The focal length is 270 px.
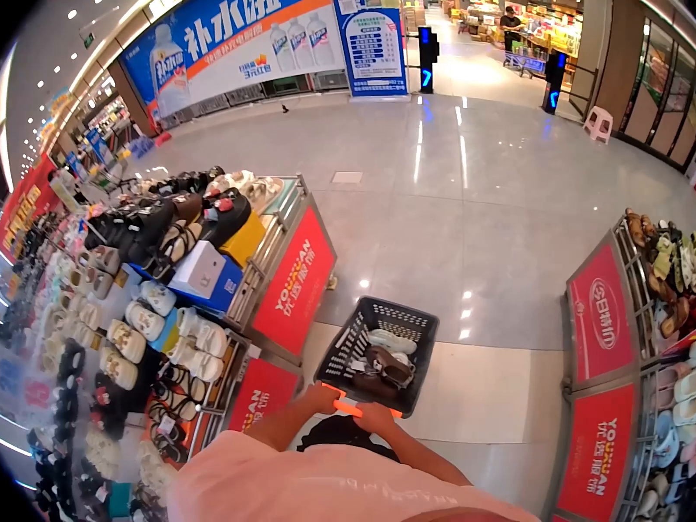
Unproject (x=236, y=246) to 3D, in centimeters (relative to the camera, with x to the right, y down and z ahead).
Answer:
(-40.7, -5.3, 91.5)

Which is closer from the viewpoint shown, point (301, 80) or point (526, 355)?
point (526, 355)

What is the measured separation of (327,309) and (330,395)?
1.110 meters

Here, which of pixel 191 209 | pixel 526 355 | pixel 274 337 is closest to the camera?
pixel 191 209

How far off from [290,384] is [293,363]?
0.125 meters

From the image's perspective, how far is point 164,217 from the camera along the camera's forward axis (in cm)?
75.6

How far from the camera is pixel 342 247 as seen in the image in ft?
6.660

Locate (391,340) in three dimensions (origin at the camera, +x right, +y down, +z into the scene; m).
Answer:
(0.232, 0.433, 1.403)

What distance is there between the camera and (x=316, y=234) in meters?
1.429

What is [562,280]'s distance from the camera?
59.25 inches

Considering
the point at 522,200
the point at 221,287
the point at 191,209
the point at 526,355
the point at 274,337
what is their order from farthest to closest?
the point at 522,200 > the point at 526,355 > the point at 274,337 > the point at 191,209 > the point at 221,287

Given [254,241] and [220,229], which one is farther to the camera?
[254,241]

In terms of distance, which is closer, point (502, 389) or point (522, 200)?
point (502, 389)

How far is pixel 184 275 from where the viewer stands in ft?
2.274

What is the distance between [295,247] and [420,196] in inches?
51.48

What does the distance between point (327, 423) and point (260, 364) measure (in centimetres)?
36.8

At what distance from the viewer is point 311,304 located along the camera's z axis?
4.915ft

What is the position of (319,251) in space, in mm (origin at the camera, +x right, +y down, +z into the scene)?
(-160, -52, 1500)

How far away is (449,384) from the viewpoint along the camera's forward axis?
4.251ft

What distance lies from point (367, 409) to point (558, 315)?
163.0 cm

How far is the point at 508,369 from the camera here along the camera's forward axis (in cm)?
130.0

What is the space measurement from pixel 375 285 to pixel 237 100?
514.3cm

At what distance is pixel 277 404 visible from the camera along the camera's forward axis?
3.879 feet
